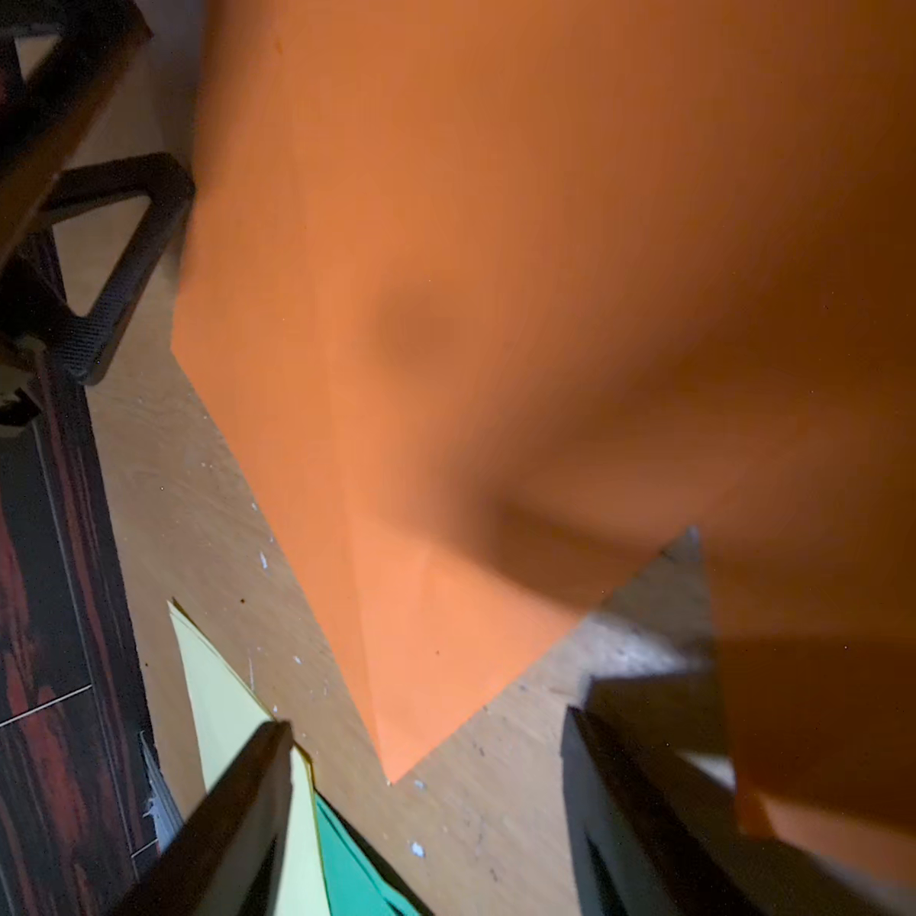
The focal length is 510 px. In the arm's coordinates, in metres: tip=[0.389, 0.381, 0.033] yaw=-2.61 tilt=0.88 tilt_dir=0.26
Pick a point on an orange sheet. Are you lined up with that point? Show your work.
Orange sheet: at (616, 272)
Where the gripper would land if lowered vertically: (505, 685)
Offset right in the picture ≈ 0.019 m
Offset up in the picture ≈ 0.078 m
Picture right, in the arm's axes = (cos(yaw), sin(yaw)) = (cos(-2.61), sin(-2.61)) = (-0.862, -0.507)
Picture up, in the arm's axes = (-sin(yaw), cos(yaw)) = (0.507, -0.862)
Move = offset right × picture right + offset up × picture up = 0.019 × (-0.862, -0.507) + 0.078 × (0.507, -0.862) = (0.023, -0.077) m
New position = tip + move = (0.389, 0.381) + (0.023, -0.077) = (0.412, 0.304) m
Distance to move = √(0.023² + (-0.077)²) = 0.080 m
Lined up (within 0.02 m)? 0.080 ≥ 0.02, so no
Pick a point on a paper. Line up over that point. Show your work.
Paper: at (230, 714)
Where the gripper would land if lowered vertically: (505, 685)
Offset right in the picture ≈ -0.196 m
Offset up in the picture ≈ -0.133 m
Picture right, in the arm's axes = (cos(yaw), sin(yaw)) = (cos(-2.61), sin(-2.61)) = (-0.862, -0.507)
Picture up, in the arm's axes = (-sin(yaw), cos(yaw)) = (0.507, -0.862)
Move = offset right × picture right + offset up × picture up = -0.196 × (-0.862, -0.507) + (-0.133) × (0.507, -0.862) = (0.102, 0.214) m
New position = tip + move = (0.389, 0.381) + (0.102, 0.214) = (0.491, 0.595) m
Distance to move = √(0.102² + 0.214²) = 0.237 m
Lined up before the move (within 0.02 m)? 0.237 ≥ 0.02, so no
